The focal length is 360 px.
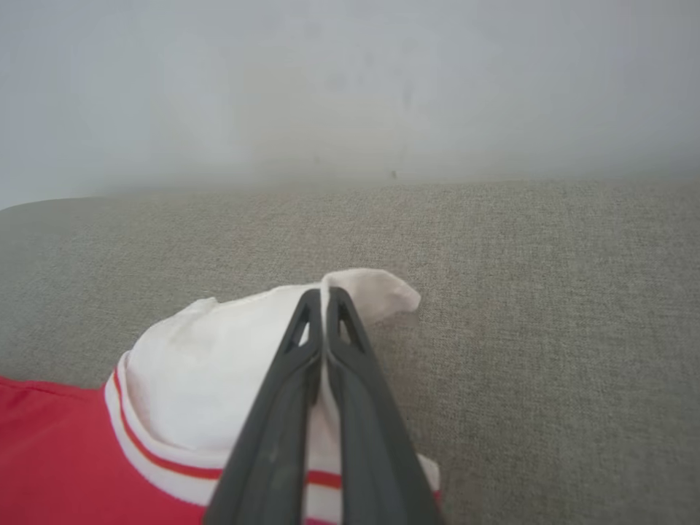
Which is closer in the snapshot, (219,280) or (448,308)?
(448,308)

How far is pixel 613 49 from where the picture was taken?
0.26m

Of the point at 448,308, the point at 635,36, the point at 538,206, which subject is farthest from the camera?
the point at 635,36

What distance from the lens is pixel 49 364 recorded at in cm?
16.9

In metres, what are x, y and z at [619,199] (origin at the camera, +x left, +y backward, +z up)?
(-0.129, -0.177, 0.030)

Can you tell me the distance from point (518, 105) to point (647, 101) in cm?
8.9

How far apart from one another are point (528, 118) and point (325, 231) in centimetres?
22.0

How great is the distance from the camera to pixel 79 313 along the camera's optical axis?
18.9 cm

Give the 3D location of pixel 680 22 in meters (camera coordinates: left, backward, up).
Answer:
(-0.209, -0.233, 0.152)

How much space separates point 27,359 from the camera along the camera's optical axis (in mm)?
175

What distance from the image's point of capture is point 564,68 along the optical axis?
0.27 meters

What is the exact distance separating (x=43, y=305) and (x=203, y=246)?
10.2 cm

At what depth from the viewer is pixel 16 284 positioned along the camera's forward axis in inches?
8.79

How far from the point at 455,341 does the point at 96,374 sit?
164 mm

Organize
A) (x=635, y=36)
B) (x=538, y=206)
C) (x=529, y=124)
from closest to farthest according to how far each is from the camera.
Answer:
1. (x=538, y=206)
2. (x=635, y=36)
3. (x=529, y=124)

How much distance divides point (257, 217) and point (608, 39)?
0.26 m

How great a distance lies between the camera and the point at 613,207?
17.6 centimetres

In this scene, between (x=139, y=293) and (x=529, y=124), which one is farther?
(x=529, y=124)

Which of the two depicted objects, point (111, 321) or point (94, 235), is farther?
point (94, 235)

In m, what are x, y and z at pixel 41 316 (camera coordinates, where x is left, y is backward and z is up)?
(0.178, -0.195, -0.031)

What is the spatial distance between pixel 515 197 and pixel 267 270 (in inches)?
5.21

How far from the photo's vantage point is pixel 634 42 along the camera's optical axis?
25.0 cm

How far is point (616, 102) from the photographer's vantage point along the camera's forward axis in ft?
0.92
